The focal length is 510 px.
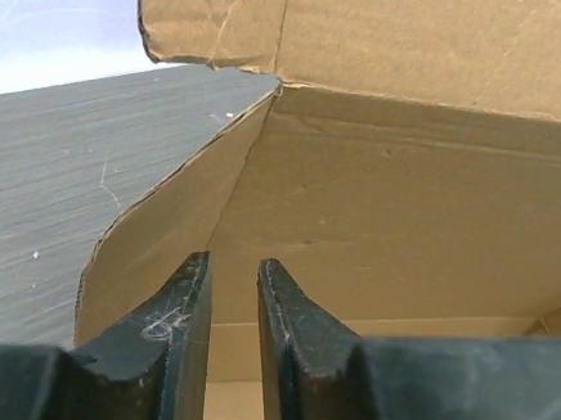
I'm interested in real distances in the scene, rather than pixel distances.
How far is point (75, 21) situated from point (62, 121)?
11.9 centimetres

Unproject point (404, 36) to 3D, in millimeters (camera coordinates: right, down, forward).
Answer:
(29, -40, 119)

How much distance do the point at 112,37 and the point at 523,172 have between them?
49.2 centimetres

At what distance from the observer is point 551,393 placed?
0.034 meters

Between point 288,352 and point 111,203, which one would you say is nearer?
point 288,352

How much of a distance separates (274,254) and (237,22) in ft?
0.354

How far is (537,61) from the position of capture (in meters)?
0.134

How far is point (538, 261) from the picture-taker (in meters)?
0.249

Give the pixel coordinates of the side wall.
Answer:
[161, 243]

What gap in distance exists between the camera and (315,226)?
0.178 metres

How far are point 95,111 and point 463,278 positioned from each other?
0.385m

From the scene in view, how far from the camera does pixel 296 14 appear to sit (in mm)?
107

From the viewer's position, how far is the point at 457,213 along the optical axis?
0.616 feet

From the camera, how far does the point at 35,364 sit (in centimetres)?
3.5

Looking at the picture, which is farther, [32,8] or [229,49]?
[32,8]

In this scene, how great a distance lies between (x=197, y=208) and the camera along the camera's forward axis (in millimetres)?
142

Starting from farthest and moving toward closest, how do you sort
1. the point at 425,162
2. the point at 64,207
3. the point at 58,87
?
the point at 58,87 → the point at 64,207 → the point at 425,162

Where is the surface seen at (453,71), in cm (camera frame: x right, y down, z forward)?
(4.2, -3.4, 12.7)
